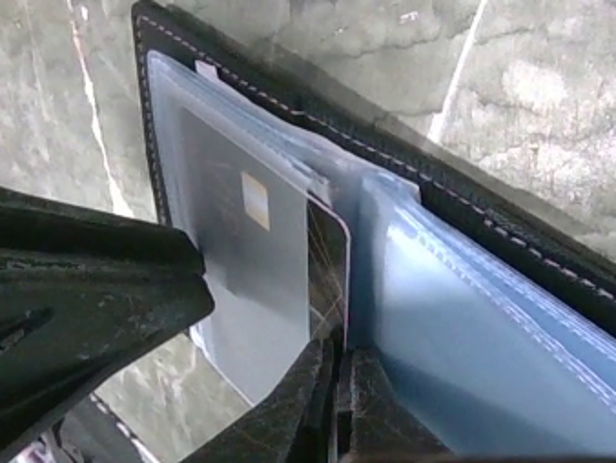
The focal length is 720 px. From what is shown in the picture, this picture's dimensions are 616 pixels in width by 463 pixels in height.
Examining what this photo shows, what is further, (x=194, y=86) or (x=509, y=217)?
(x=194, y=86)

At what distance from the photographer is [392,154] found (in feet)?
0.403

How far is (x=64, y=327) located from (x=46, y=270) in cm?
1.5

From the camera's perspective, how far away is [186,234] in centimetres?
18.2

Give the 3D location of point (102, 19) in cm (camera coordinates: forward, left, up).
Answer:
(19.7, 5.4, 5.6)

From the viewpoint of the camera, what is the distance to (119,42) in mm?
195

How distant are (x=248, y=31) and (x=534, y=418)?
3.65 inches

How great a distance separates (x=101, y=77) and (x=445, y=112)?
0.419 ft

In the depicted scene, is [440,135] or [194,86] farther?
[194,86]

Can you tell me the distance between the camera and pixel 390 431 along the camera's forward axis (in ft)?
0.300

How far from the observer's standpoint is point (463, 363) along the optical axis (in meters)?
0.120

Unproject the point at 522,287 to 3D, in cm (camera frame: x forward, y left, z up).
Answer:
(10.6, -3.3, -0.8)

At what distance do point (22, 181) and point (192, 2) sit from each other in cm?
18.1

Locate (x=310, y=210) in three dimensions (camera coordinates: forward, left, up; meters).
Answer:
(0.134, -0.001, 0.004)

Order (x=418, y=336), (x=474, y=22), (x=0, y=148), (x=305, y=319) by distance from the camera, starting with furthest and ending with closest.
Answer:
(x=0, y=148)
(x=305, y=319)
(x=418, y=336)
(x=474, y=22)

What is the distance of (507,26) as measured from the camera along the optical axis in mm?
100

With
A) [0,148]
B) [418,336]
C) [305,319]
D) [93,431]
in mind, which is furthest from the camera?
[93,431]

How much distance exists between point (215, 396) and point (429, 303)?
0.132 m

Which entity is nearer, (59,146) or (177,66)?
(177,66)

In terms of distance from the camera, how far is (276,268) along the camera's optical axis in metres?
0.154

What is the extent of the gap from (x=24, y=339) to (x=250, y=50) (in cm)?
7.7

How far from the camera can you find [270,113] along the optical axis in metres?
0.140

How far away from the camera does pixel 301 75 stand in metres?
0.140
